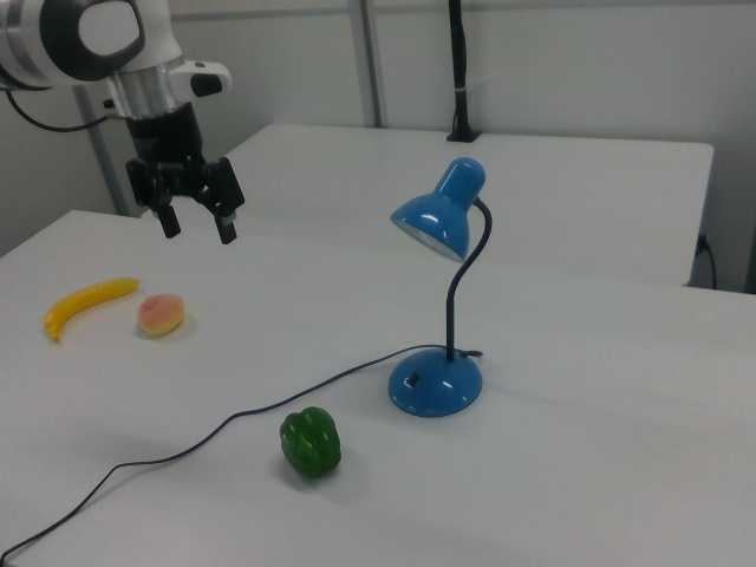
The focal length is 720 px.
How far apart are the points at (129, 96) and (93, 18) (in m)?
0.110
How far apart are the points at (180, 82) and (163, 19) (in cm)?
6.4
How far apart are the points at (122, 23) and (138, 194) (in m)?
0.248
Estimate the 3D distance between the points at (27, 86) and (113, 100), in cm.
8.9
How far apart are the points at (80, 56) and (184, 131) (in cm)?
15.7
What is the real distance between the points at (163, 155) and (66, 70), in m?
0.154
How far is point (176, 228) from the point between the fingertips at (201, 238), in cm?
4.4
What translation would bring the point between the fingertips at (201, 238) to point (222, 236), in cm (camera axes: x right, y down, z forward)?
3.4, 0.1, -3.6
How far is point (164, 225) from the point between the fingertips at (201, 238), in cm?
5.0
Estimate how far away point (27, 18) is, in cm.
64.5
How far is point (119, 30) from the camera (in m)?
0.685
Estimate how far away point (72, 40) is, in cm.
65.1
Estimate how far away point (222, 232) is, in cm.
85.2
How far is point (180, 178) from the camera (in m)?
0.825
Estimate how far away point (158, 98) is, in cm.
76.5
